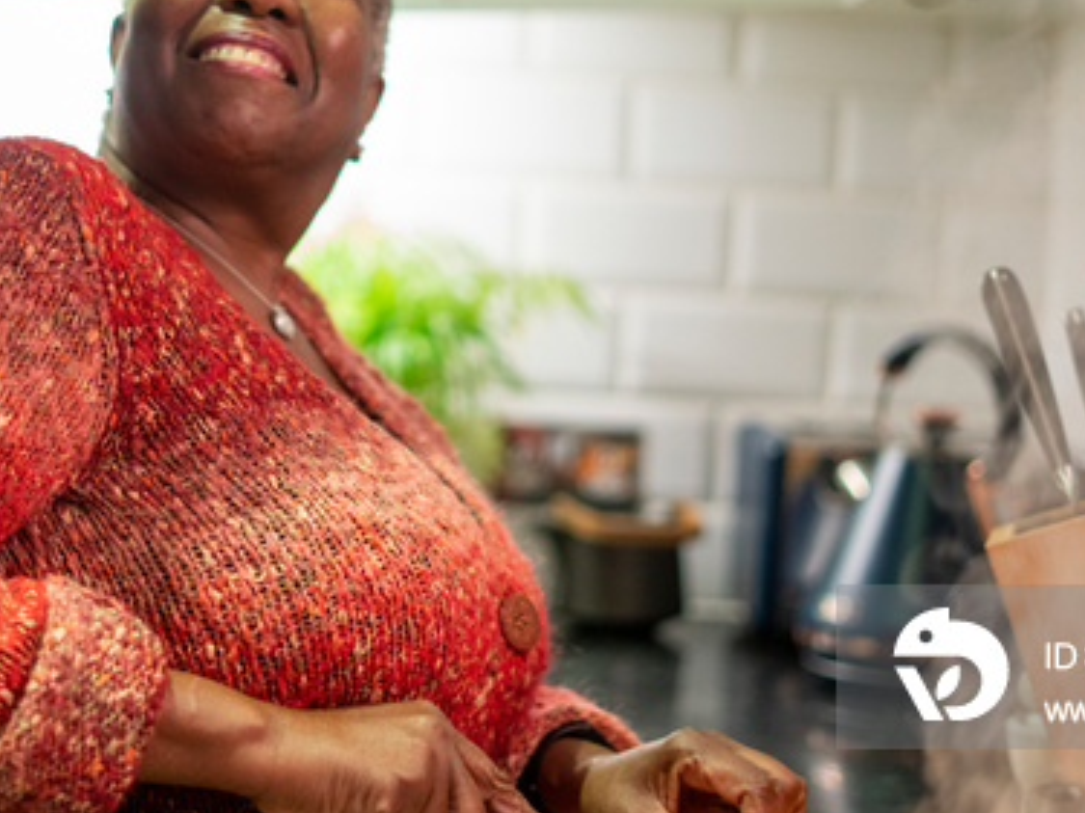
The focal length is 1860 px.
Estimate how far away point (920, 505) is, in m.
2.070
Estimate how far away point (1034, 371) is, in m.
1.268
